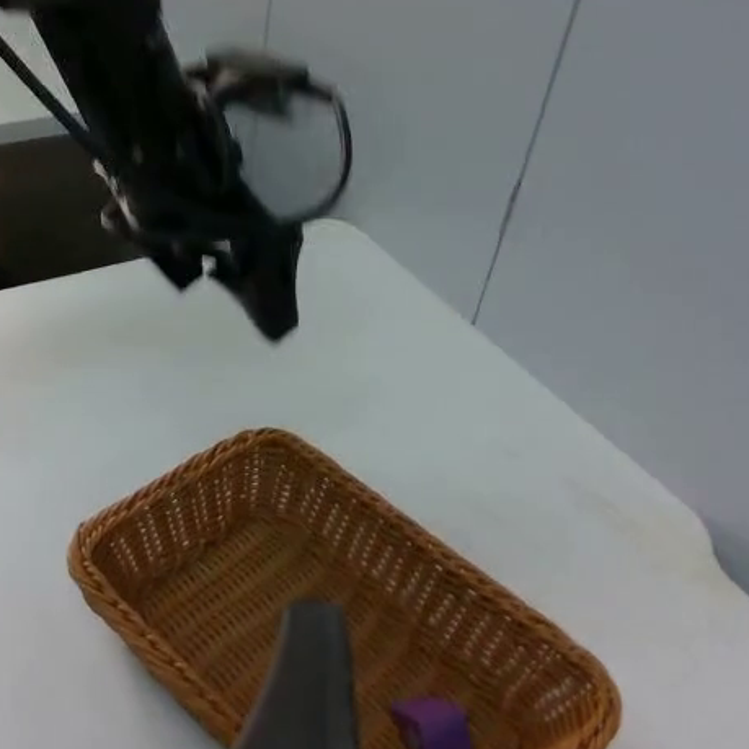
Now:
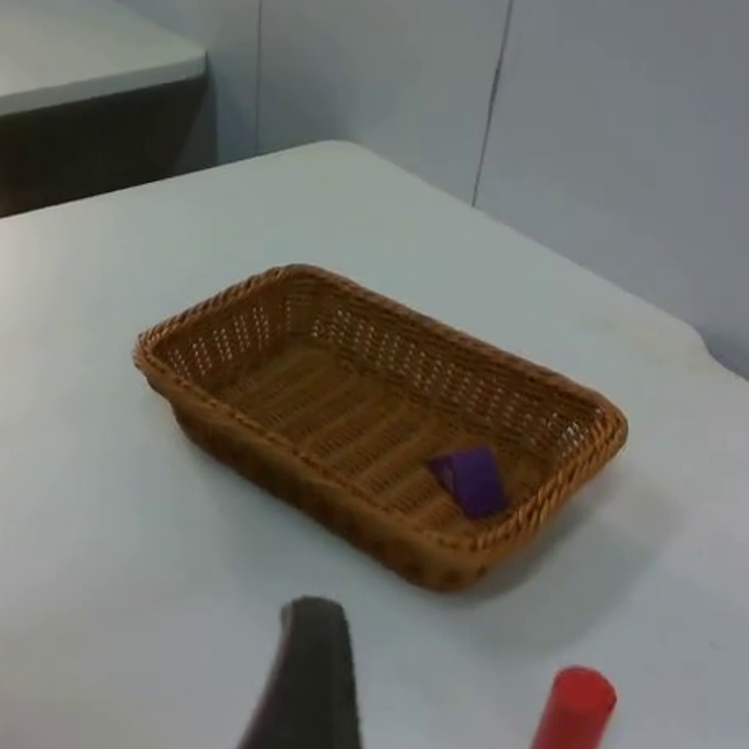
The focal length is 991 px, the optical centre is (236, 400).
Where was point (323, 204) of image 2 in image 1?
[312, 308]
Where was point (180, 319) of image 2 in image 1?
[128, 504]
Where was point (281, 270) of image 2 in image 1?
[252, 435]
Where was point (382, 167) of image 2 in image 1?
[381, 260]
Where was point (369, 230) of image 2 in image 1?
[358, 350]
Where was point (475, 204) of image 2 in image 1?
[476, 322]
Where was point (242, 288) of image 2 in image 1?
[205, 458]
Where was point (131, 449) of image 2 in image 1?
[59, 654]
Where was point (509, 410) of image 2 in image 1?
[491, 648]
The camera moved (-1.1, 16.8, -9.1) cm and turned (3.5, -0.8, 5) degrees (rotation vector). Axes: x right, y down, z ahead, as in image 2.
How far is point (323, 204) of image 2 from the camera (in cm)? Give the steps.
In image 1: (312, 308)
Lens distortion: small
With the camera's turn undone = (312, 308) rotated by (-3.5, 0.8, -5) degrees = (320, 362)
Shift in y = 362 - 204 = 158 px
Pixels from centre = 362 - 400 = -38 px
Depth = (focal length * move down - pixels from centre * move ahead) / shift = (991 * 16.8 - (-38) * (-9.1)) / 158 = (16648.8 - 345.8) / 158 = 16303 / 158 = 103.2 cm
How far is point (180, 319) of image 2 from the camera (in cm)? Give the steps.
In image 1: (128, 504)
Lens distortion: small
With the camera's turn undone = (128, 504) rotated by (-3.5, 0.8, -5) degrees = (153, 574)
Shift in y = 574 - 319 = 255 px
Pixels from centre = 574 - 400 = 174 px
Depth = (focal length * move down - pixels from centre * move ahead) / shift = (991 * 16.8 - 174 * (-9.1)) / 255 = (16648.8 - (-1583.4)) / 255 = 18232.2 / 255 = 71.5 cm
